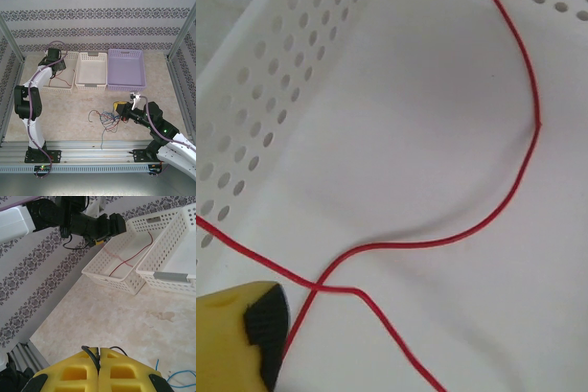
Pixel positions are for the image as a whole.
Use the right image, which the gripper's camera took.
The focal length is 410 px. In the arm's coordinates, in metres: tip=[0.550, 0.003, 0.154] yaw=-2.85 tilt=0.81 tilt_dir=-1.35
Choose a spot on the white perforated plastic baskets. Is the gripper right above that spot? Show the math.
White perforated plastic baskets: pixel (277, 110)
Where the gripper would land: (431, 304)
Offset right in the image ~ -0.087 m
Offset up in the image ~ 0.097 m
Image right, in the arm's axes = (cos(yaw), sin(yaw)) = (cos(-2.85), sin(-2.85)) = (-0.958, -0.287)
Image up, in the arm's axes = (-sin(yaw), cos(yaw)) = (0.287, -0.958)
Move = offset right * image right + offset up * image up = -0.087 * (-0.958, -0.287) + 0.097 * (0.287, -0.958) = (0.111, -0.068) m
Goal = tip + move = (0.550, 0.003) + (0.111, -0.068) = (0.661, -0.065) m
Distance to move = sqrt(0.111**2 + (-0.068)**2) = 0.130 m
Lined up (within 0.02 m)? 0.130 >= 0.02, so no
